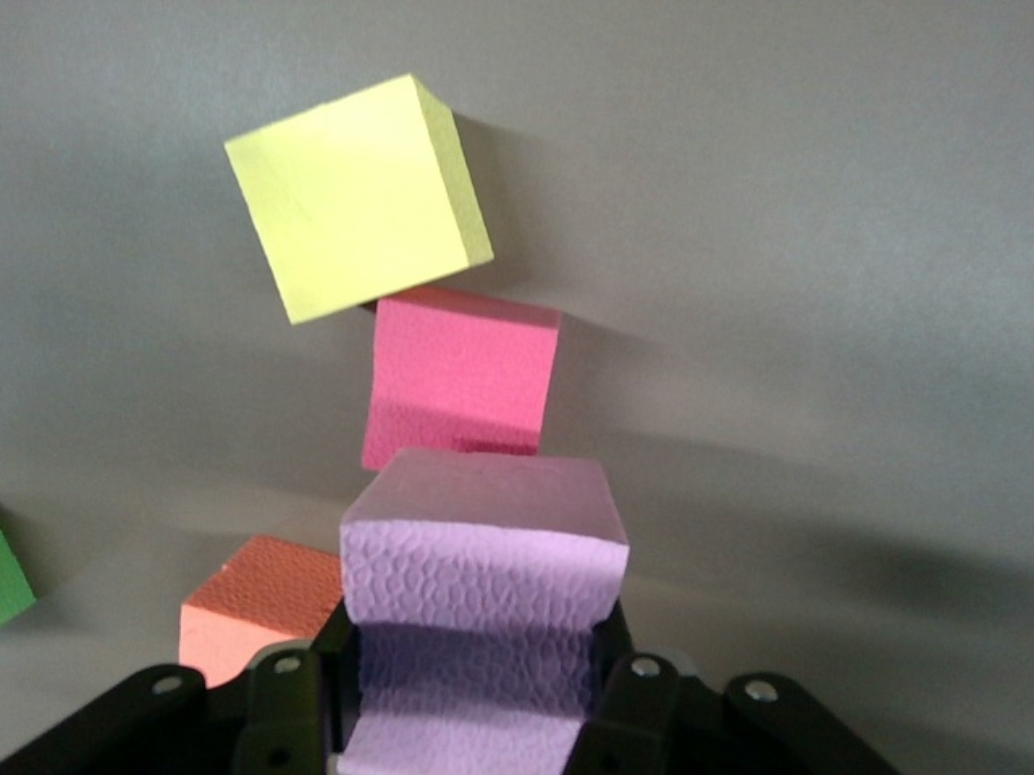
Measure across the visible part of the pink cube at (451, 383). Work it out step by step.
Physical span ≈ 5.9 cm
Edges: (372, 376), (547, 392)
Apparent span = √((547 − 372)² + (392 − 376)²) = 176 px
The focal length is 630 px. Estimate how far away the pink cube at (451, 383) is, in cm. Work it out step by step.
Depth = focal length × physical span ÷ apparent span = 630 × 5.9 ÷ 176 = 21.1 cm
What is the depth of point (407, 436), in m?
0.214
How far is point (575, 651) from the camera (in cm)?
13.3
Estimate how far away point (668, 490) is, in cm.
27.4
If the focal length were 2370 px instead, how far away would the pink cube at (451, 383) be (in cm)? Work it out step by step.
Depth = focal length × physical span ÷ apparent span = 2370 × 5.9 ÷ 176 = 79.4 cm
